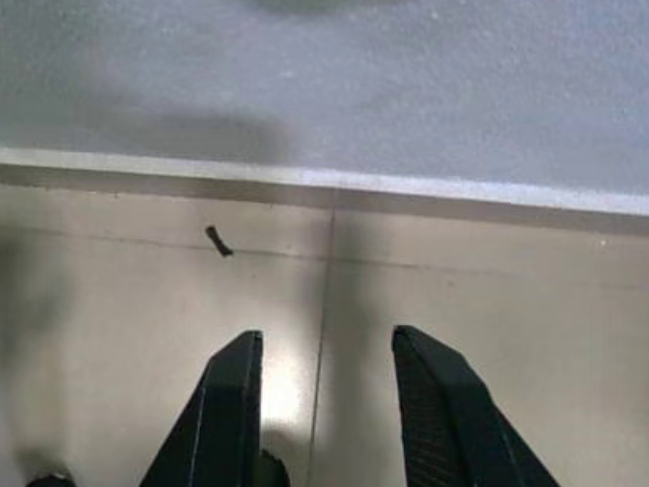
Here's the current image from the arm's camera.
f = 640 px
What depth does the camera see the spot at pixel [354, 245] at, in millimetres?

715 mm

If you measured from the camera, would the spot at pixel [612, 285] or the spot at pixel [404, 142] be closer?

the spot at pixel [404, 142]

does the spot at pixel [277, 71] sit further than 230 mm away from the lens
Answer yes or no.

yes

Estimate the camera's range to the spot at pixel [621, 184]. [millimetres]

577 mm

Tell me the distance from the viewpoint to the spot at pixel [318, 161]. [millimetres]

574 mm

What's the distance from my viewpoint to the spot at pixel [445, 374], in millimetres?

91 mm

